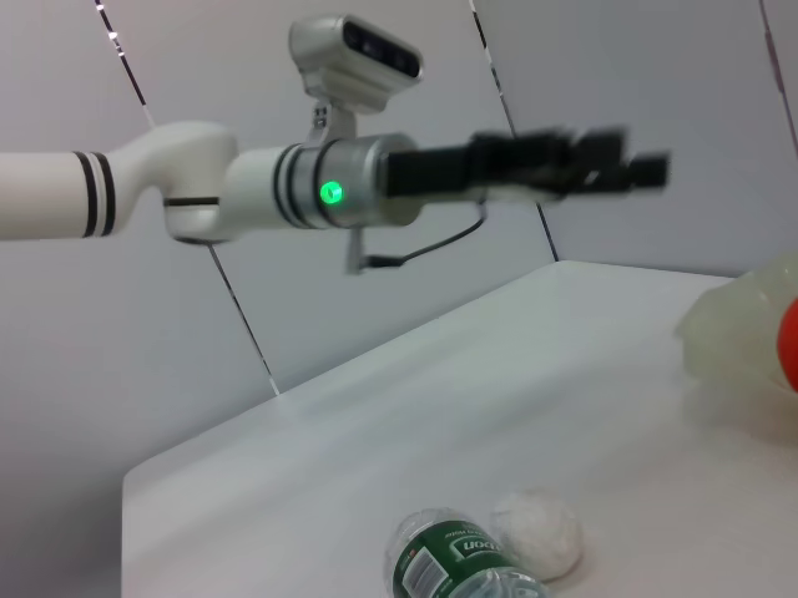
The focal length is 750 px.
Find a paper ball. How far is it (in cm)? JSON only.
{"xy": [538, 533], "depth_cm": 41.6}
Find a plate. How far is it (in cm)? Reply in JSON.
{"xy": [736, 338], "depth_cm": 52.3}
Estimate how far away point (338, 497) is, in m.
0.591
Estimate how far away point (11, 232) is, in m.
0.485
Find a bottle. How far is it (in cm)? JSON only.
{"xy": [468, 566], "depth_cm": 35.0}
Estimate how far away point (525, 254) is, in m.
0.993
